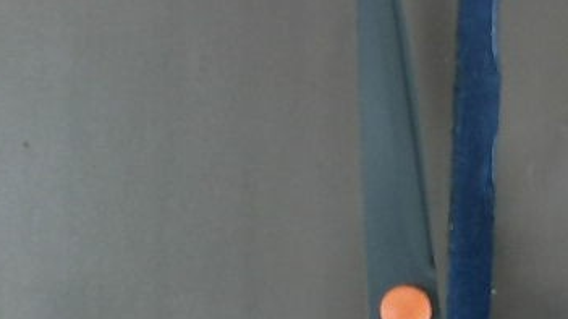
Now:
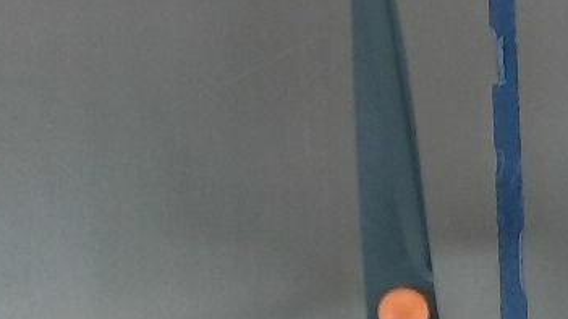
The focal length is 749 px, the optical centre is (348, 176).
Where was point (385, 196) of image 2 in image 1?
moved
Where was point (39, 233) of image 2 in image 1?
out of view
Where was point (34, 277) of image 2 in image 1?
out of view
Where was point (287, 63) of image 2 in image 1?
out of view
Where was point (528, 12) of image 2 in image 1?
out of view
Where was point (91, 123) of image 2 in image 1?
out of view
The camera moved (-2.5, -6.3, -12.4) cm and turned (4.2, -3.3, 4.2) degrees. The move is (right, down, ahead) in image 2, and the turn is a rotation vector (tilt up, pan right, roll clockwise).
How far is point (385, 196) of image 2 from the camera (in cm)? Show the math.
Same point in image 1: it moved, so can't triangulate
Depth: about 15.8 cm
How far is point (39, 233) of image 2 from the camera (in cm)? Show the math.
Same point in image 1: out of view, so can't triangulate
Depth: about 31.3 cm
